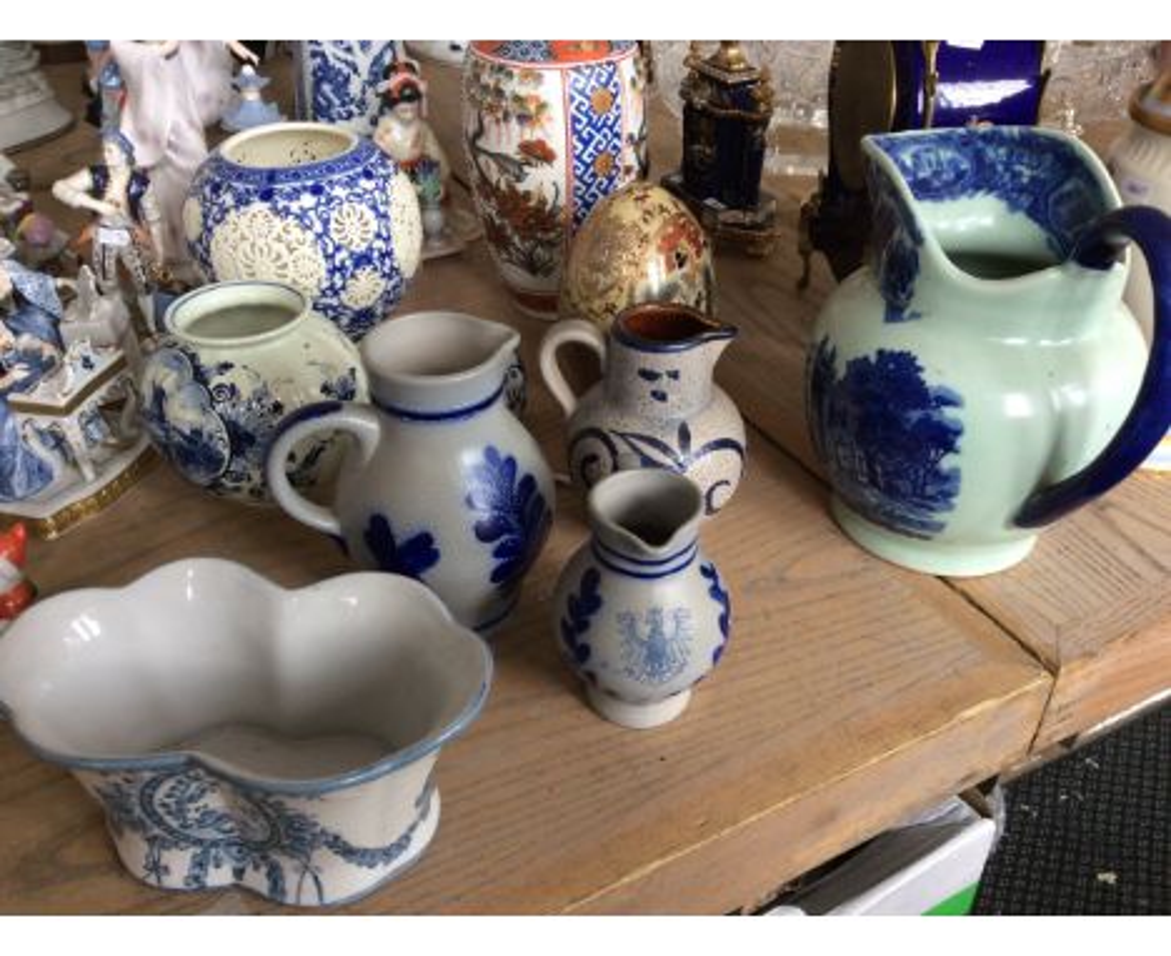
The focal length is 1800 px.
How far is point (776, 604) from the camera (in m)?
0.991
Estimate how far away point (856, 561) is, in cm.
102.0
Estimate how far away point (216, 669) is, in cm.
91.4
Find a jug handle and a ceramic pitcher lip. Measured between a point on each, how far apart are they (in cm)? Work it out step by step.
Jug handle: pixel (306, 429), depth ≈ 92.1 cm
Ceramic pitcher lip: pixel (994, 186), depth ≈ 98.6 cm
Gap in the image plane ≈ 39.1 cm
Depth gap = 98.6 - 92.1 = 6.5 cm
Distance = sqrt(gap in the image plane^2 + depth gap^2) = sqrt(39.1^2 + 6.5^2) = 39.6 cm
